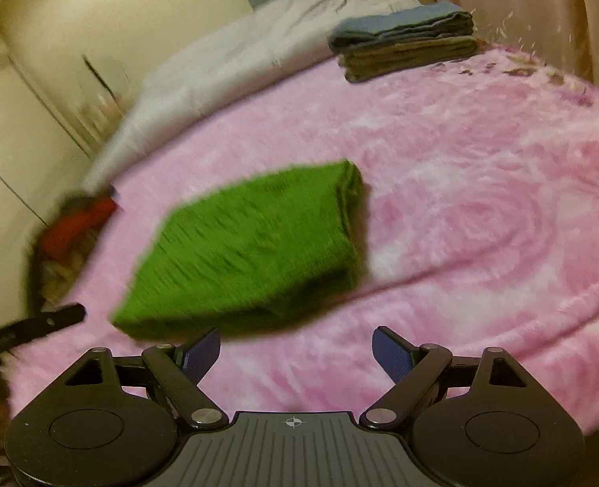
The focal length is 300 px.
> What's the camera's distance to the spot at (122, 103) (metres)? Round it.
Estimated at 1.75 m.
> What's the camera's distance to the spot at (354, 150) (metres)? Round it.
Estimated at 0.37 m.
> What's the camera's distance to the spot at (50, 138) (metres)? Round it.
Estimated at 1.58 m.
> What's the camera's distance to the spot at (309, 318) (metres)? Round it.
Estimated at 0.22 m.
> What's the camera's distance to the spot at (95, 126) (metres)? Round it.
Estimated at 1.82 m.
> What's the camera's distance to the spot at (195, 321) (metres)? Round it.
Estimated at 0.25 m.
